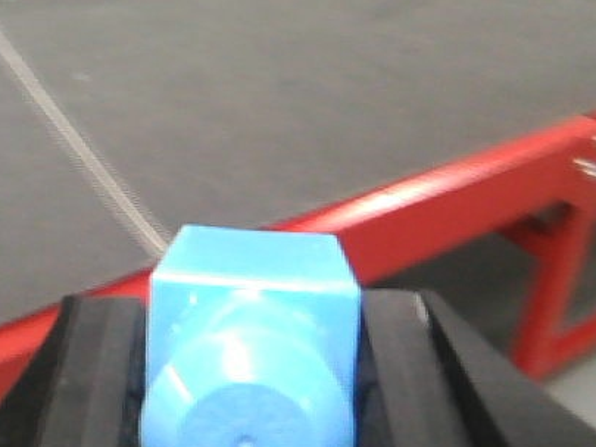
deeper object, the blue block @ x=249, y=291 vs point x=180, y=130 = Point x=180, y=130
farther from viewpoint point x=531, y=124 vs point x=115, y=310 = Point x=531, y=124
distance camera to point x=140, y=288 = 66 centimeters
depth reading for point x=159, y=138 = 88 centimeters
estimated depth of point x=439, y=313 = 11 centimeters
